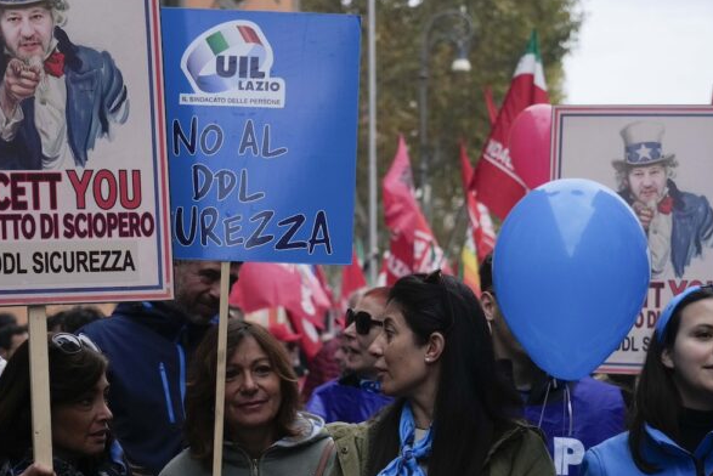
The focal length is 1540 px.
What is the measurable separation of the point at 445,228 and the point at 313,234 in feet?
130

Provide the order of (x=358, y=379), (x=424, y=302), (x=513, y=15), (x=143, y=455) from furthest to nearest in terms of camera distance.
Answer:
(x=513, y=15)
(x=358, y=379)
(x=143, y=455)
(x=424, y=302)

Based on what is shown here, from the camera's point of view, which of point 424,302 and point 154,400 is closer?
point 424,302

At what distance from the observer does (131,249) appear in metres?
4.42

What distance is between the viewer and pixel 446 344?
4.25 meters

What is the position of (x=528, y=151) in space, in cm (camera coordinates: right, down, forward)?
(93, -47, 834)

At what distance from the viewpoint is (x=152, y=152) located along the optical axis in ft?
14.7

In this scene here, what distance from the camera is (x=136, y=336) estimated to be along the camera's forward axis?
584 cm

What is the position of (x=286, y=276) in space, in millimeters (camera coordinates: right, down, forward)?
(-617, 336, 13549)

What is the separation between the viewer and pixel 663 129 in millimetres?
6242

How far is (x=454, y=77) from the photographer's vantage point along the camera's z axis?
121ft

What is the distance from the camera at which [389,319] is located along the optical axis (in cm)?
431

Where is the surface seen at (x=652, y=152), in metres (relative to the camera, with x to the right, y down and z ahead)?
(1.20, -0.35, 6.25)

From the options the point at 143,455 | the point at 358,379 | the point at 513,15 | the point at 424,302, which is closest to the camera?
the point at 424,302

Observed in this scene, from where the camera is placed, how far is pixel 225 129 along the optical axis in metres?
4.79

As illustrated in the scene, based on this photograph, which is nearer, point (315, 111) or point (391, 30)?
point (315, 111)

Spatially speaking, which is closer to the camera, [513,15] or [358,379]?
[358,379]

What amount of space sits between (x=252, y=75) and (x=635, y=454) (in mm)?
1722

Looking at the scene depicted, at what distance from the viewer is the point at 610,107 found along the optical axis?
627cm

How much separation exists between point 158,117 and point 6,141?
0.43 metres

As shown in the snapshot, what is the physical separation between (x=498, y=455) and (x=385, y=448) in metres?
0.34

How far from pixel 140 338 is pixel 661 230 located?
2.06m

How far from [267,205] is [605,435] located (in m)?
1.50
